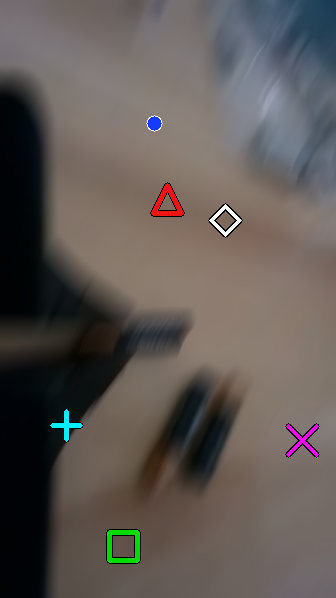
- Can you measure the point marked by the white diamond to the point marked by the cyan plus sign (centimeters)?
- 14.2 centimeters
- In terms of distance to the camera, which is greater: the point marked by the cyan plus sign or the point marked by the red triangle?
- the point marked by the red triangle
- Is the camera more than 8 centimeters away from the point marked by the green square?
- yes
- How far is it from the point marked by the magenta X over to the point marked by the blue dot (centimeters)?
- 18.6 centimeters
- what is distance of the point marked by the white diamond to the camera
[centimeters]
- 17.2 centimeters
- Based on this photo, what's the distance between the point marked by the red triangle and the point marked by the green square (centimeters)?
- 14.3 centimeters
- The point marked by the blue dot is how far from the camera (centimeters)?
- 16.3 centimeters
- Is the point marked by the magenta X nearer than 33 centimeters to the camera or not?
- yes
